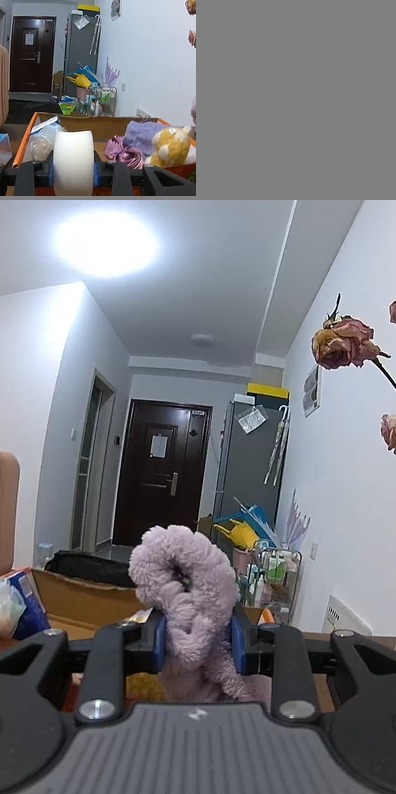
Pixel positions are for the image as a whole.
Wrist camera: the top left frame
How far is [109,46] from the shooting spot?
2.417 meters

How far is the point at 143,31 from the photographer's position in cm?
147.9

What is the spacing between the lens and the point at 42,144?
0.232 m

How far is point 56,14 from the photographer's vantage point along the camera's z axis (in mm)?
4117

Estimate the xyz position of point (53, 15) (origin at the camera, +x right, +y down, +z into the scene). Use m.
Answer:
(-1.116, -2.220, 4.095)

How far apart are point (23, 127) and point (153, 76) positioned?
1136 millimetres

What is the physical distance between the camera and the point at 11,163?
281 mm

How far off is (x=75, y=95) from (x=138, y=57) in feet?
5.308

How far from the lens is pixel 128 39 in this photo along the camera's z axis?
1796 millimetres

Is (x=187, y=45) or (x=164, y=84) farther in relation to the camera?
(x=164, y=84)

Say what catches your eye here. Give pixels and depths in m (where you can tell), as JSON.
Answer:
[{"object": "pink satin pouch", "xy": [122, 153], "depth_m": 0.308}, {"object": "clear plastic bag", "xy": [44, 140]}, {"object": "purple knit cloth", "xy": [142, 135], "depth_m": 0.327}, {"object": "orange cardboard box", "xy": [23, 142], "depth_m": 0.231}, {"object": "yellow plush toy", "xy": [171, 146], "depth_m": 0.217}, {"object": "white foam sponge", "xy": [74, 161], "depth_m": 0.111}]

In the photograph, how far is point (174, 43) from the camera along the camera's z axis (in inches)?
42.10

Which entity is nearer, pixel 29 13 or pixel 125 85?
pixel 125 85

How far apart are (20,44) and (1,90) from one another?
437.7 cm

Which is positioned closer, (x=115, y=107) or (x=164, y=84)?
(x=164, y=84)

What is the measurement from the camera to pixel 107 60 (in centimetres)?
248.3

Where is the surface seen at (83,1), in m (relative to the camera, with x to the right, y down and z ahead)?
(-0.247, -2.107, 3.319)

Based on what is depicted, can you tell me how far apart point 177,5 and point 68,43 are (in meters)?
2.111
